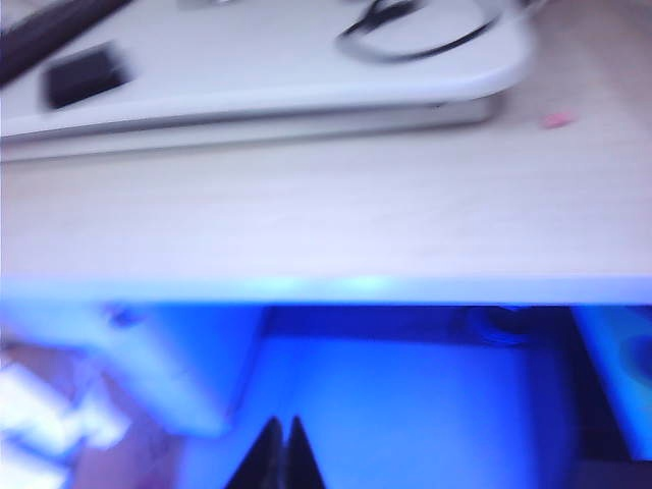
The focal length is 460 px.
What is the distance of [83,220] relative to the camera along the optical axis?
39.6 centimetres

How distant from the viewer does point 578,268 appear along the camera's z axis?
25.7 cm

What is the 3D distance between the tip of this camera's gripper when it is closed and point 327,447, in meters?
0.820

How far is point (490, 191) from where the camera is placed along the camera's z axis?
0.316 meters

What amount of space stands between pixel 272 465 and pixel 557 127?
1.139 ft

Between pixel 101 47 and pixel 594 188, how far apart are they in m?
0.512

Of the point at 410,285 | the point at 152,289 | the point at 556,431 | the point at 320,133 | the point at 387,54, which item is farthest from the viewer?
the point at 556,431

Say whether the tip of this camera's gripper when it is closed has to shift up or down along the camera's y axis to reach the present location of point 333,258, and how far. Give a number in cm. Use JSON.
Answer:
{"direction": "up", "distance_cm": 2.7}

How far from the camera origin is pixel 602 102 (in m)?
0.363

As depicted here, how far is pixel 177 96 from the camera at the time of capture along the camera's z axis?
40.1 cm

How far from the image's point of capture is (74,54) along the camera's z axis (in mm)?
518

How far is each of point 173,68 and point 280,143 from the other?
0.138 m

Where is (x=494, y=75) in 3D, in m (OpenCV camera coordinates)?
(0.112, -0.115, 0.321)

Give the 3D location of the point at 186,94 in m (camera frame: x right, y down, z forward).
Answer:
(-0.125, -0.128, 0.400)

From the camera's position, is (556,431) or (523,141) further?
(556,431)

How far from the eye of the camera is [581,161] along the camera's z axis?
31.8 cm

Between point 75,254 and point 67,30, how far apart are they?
1.378 ft

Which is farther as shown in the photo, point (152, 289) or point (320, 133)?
point (320, 133)

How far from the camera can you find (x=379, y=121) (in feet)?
1.265

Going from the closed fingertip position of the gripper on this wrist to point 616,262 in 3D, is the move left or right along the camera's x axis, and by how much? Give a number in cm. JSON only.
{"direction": "right", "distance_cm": 16.5}

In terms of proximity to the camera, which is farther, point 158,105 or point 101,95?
point 101,95

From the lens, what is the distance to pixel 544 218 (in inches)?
11.35

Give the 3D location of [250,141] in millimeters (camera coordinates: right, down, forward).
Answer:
(-75, -94, 427)

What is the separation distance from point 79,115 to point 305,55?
8.49 inches

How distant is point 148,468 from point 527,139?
2.549 ft

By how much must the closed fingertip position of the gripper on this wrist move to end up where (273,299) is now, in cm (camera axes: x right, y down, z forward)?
(-3.0, 0.0, 21.4)

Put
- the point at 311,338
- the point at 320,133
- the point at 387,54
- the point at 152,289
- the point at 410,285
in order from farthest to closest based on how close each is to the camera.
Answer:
the point at 311,338
the point at 320,133
the point at 387,54
the point at 152,289
the point at 410,285
